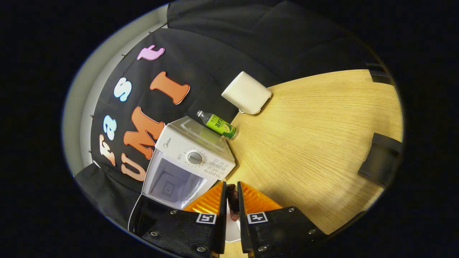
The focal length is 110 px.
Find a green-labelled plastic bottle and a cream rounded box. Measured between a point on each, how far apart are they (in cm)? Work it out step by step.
Green-labelled plastic bottle: pixel (219, 125), depth ≈ 44.2 cm
Cream rounded box: pixel (246, 92), depth ≈ 34.9 cm
Gap in the image plane ≈ 15.1 cm
Depth gap = 44.2 − 34.9 = 9.3 cm
Distance = √(gap in the image plane² + depth gap²) = √(15.1² + 9.3²) = 17.7 cm
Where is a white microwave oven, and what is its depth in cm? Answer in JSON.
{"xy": [189, 161], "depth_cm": 26.8}
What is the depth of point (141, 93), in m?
0.576
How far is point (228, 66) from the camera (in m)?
0.652
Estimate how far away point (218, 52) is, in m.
0.614
